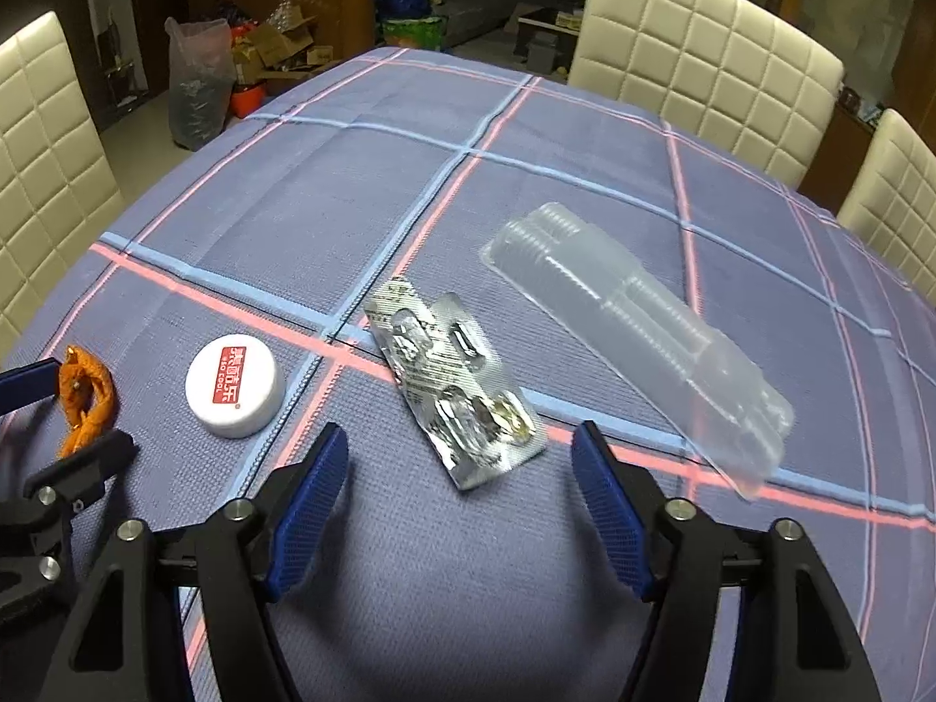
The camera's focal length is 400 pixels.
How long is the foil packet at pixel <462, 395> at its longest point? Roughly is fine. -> 77 millimetres
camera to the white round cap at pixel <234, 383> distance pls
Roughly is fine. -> 127 millimetres
